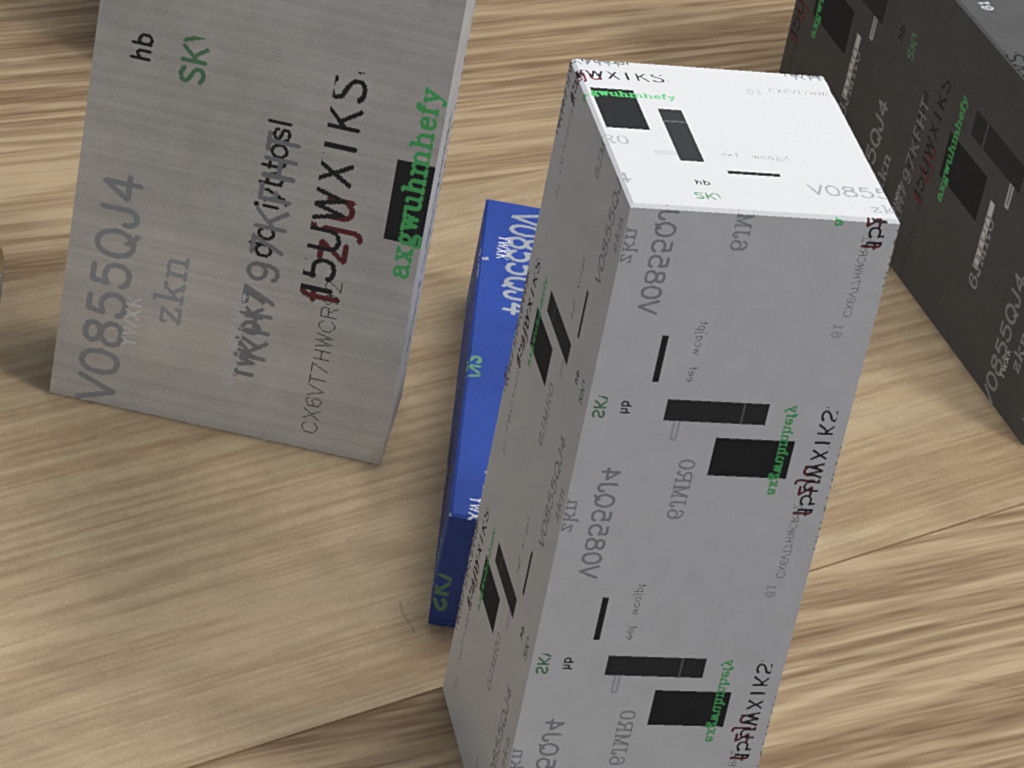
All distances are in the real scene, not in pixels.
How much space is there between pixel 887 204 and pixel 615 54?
484 millimetres

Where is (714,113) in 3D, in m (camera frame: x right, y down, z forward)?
(0.048, -0.064, 0.890)

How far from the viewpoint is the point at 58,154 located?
1.209 m

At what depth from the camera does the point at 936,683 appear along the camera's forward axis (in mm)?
1043

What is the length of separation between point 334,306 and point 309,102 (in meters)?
0.064

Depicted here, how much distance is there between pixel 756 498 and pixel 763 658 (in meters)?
0.049

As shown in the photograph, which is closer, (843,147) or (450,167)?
(843,147)

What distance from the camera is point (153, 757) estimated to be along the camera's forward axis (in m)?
0.953

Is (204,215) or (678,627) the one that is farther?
(204,215)

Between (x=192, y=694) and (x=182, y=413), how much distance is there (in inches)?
5.09

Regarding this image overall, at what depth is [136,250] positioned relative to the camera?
1059mm

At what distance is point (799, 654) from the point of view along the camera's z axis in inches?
41.06

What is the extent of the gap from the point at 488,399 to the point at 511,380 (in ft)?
0.370

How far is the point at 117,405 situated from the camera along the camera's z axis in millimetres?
1086

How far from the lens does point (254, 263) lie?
3.465 ft

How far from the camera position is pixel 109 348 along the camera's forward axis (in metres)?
1.077

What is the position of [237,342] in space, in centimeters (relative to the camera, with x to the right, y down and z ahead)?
(-7.8, -1.2, 107.0)

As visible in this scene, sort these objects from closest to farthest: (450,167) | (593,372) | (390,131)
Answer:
(593,372), (390,131), (450,167)

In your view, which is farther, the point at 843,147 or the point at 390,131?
the point at 390,131

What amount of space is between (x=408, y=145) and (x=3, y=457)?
0.145 meters

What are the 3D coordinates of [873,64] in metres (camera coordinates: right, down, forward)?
(0.120, -0.106, 1.248)

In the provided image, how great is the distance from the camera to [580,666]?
2.998ft

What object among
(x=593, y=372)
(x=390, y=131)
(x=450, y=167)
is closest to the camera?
(x=593, y=372)
